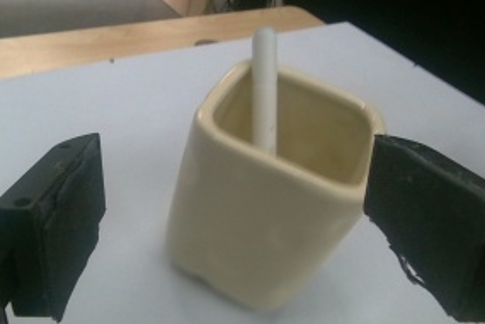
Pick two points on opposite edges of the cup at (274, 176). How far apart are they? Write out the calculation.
True span ≈ 12.8 cm
Edges: (239, 300), (304, 74)
Span in the image = √((304 − 239)² + (300 − 74)²) = 235 px
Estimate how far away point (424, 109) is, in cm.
42.7
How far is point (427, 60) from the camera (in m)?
1.005
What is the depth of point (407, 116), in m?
0.410
